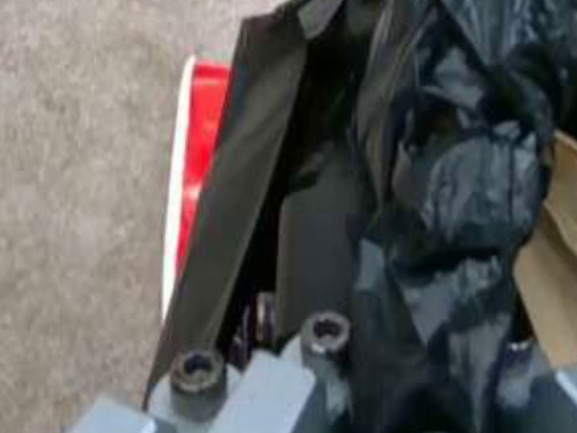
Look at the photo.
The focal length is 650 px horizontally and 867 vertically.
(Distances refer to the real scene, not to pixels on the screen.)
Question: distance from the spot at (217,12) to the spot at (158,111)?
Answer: 89 mm.

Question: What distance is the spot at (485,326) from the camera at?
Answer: 87 mm.

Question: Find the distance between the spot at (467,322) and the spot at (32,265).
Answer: 336 mm.

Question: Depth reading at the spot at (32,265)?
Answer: 376 mm.

